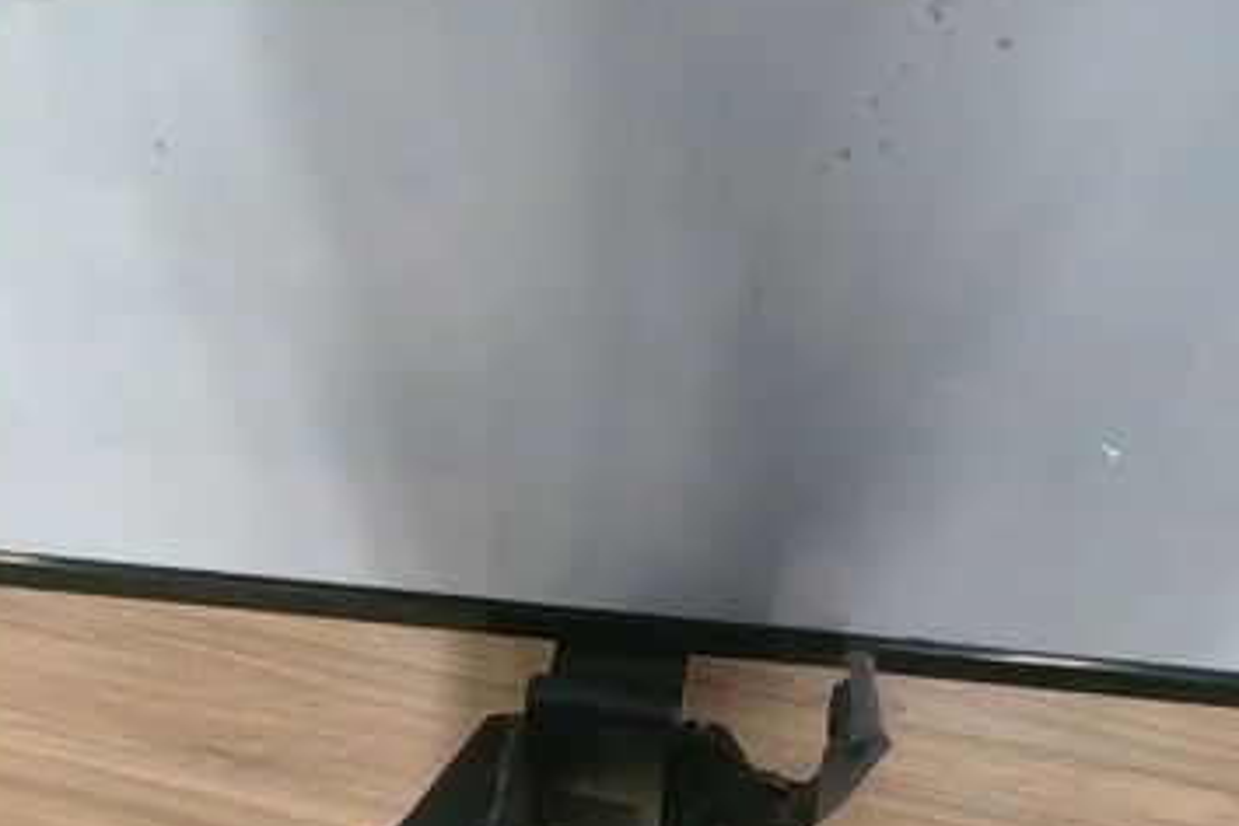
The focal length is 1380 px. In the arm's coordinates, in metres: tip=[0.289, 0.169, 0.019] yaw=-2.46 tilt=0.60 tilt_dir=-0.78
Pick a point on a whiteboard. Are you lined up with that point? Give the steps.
Whiteboard: at (1083, 208)
Spot straight below the gripper: (606, 758)
Error right in the picture ≈ 0.034 m
Error up in the picture ≈ 0.059 m
Picture right, in the arm's axes = (cos(yaw), sin(yaw)) = (cos(-2.46), sin(-2.46)) = (-0.777, -0.630)
Picture up, in the arm's axes = (-sin(yaw), cos(yaw)) = (0.630, -0.777)
Move = error right · picture right + error up · picture up = 0.034 · (-0.777, -0.630) + 0.059 · (0.630, -0.777) = (0.011, -0.067) m
Target = tip + move = (0.289, 0.169) + (0.011, -0.067) = (0.300, 0.102) m
Length of the move = √(0.011² + (-0.067)²) = 0.068 m
Lined up (within 0.02 m)? 0.068 ≥ 0.02, so no
